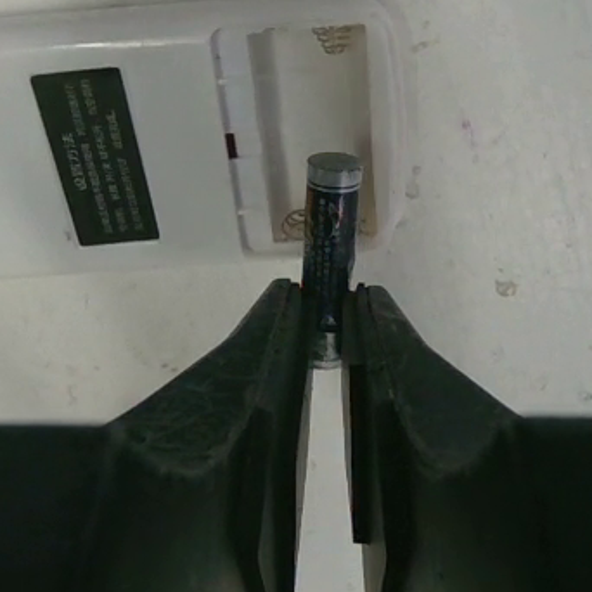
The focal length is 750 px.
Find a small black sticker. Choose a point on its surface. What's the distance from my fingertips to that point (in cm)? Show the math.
Where the fingertips would meet: at (325, 298), depth: about 14.9 cm
Small black sticker: at (78, 96), depth: about 14.0 cm
Forward = object depth - fingertip depth = 14.0 - 14.9 = -0.9 cm
Right of the fingertips: about -4.6 cm
Down from the fingertips: about -3.9 cm
Straight-line distance = sqrt(forward^2 + right^2 + down^2) = sqrt((-0.9)^2 + (-4.6)^2 + (-3.9)^2) = 6.1 cm
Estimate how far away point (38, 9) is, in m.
0.150
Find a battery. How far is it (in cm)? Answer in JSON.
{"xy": [333, 168], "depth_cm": 13.1}
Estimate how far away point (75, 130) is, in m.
0.143
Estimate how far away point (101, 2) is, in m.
0.150
